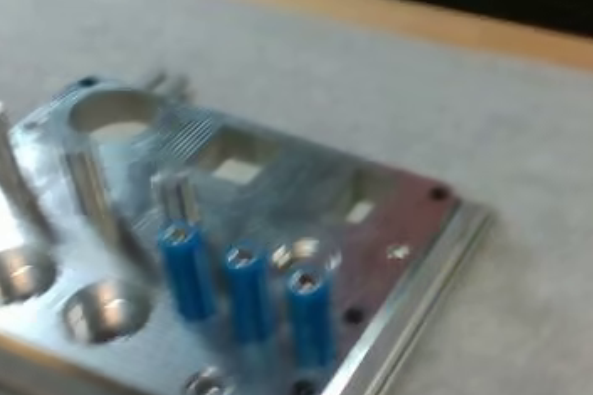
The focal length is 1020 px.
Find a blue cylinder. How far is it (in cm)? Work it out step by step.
Position in the image: (183, 254)
Opposite edges: (177, 222), (198, 319)
Size in pixels = sqrt((198 - 177)^2 + (319 - 222)^2) = 99 px
Actual size ≈ 4.6 cm
Depth = focal length * actual size / size in pixels = 1020 * 4.6 / 99 = 47.4 cm
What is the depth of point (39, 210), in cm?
51.5
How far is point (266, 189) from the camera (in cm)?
52.7
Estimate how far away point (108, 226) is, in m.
0.506
